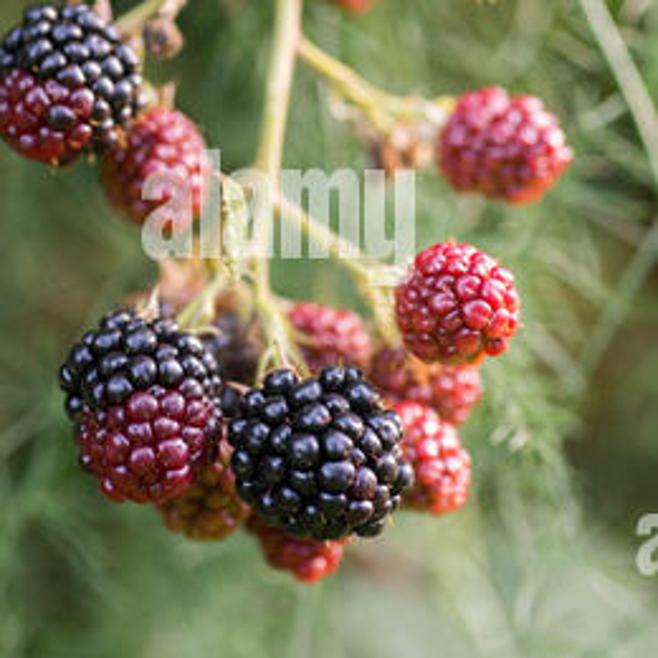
Estimate the blackberry at (142,406)'s real width, not how big it looks in the image. Roughly is fine. Answer: About 2 cm.
How far is the unripe red berry at (502,148) from me, looking through this camera? Roughly is fine. Answer: About 21 cm.
